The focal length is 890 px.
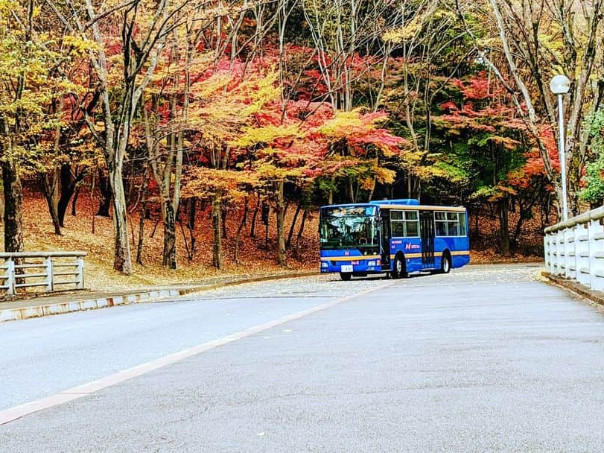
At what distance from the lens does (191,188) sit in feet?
112

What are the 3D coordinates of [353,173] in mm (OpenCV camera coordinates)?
(2259, -2307, 39065)

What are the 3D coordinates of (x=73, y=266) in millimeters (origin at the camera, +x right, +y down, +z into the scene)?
(-6420, 1120, 25313)

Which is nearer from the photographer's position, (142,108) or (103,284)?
(103,284)

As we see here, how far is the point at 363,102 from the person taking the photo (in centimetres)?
4426

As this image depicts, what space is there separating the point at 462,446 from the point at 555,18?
2394 centimetres

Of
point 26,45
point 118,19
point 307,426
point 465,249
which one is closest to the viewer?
point 307,426

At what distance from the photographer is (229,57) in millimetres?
35239

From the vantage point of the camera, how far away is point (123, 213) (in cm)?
2904

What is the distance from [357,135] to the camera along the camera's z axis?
1400 inches

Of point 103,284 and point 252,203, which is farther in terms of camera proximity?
point 252,203

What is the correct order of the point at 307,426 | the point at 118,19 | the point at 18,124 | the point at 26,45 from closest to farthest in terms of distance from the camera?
the point at 307,426
the point at 26,45
the point at 18,124
the point at 118,19

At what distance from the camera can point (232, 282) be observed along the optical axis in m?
30.5

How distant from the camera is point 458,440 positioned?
4316mm

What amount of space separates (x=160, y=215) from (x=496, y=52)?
19371mm

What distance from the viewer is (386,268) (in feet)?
104

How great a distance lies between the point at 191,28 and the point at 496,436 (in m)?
26.5

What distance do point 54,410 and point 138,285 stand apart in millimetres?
22456

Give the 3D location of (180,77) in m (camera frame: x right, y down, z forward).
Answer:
(-4.36, -5.34, 32.23)

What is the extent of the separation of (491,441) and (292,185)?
45852 mm

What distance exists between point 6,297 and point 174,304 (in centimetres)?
433

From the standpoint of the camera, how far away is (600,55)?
2909 centimetres
